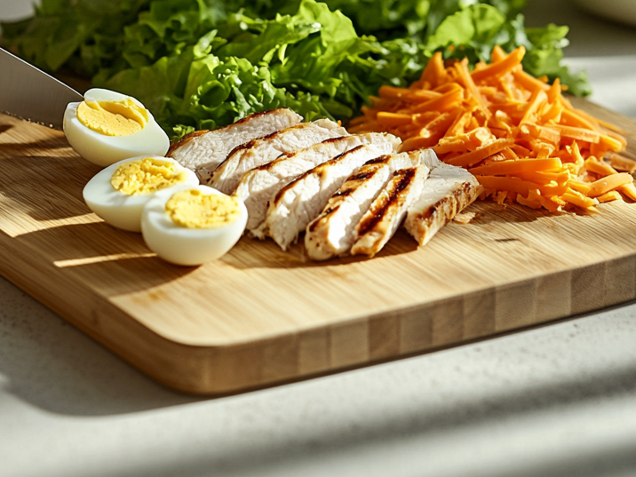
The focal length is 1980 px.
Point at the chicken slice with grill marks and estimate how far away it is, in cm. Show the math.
Position in the image: (288, 170)
Edges: (244, 203), (379, 132)
Size in pixels = √((379 − 244)² + (203 − 132)²) = 153 px
Actual size ≈ 6.8 cm
Distance from the camera = focal length × actual size ÷ size in pixels = 1980 × 6.8 ÷ 153 = 88.0 cm
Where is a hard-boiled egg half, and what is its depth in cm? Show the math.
Position in the image: (134, 188)
Edges: (89, 205), (187, 168)
Size in pixels = √((187 − 89)² + (205 − 168)²) = 105 px
Actual size ≈ 4.6 cm
Distance from the camera = focal length × actual size ÷ size in pixels = 1980 × 4.6 ÷ 105 = 86.7 cm
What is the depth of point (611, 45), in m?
1.109
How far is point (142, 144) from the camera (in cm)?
90.9
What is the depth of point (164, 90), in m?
0.970
